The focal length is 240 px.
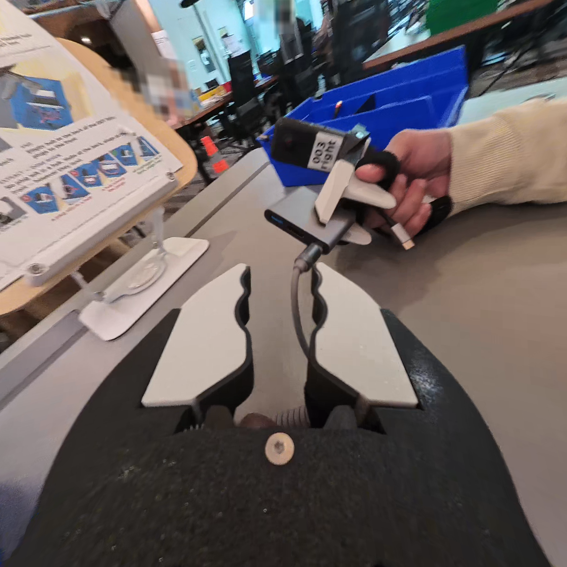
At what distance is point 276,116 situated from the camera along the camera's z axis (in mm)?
3453

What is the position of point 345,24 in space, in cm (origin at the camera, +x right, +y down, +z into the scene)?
(54.9, -228.0, 209.1)

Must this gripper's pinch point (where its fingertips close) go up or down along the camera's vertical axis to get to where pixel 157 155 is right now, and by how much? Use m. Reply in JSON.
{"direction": "up", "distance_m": 0.178}

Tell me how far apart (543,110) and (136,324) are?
0.513m

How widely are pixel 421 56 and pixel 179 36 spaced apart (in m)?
6.087

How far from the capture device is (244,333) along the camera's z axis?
0.082m

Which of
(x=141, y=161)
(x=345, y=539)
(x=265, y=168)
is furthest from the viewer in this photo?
(x=265, y=168)

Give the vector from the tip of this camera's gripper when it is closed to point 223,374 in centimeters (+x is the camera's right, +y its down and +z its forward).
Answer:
(-1.6, 3.6, -7.5)

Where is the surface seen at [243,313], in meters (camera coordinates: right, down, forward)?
(-0.017, 0.012, 0.100)

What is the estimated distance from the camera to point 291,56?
8.602ft

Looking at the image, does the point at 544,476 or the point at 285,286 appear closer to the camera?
the point at 544,476

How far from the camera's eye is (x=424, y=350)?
75 millimetres

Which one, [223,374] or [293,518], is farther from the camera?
[223,374]

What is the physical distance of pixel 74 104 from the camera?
306 millimetres

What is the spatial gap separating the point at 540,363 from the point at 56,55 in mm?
598

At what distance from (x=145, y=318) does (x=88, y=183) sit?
0.621ft

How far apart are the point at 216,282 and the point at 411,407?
0.279 ft

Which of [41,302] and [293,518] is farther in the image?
[41,302]

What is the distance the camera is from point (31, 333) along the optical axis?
0.448 meters

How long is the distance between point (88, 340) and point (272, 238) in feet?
1.063

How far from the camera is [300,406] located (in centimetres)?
19.2

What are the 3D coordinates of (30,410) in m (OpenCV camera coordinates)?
(-0.320, 0.161, 0.301)

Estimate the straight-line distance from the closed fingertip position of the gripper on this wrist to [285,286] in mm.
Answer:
151

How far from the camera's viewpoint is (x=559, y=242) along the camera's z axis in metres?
0.208

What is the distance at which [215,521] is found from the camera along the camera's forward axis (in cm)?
4.0

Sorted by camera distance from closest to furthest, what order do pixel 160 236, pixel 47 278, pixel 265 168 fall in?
1. pixel 47 278
2. pixel 160 236
3. pixel 265 168

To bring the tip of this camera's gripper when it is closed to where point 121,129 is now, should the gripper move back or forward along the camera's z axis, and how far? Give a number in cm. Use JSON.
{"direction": "forward", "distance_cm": 18.7}
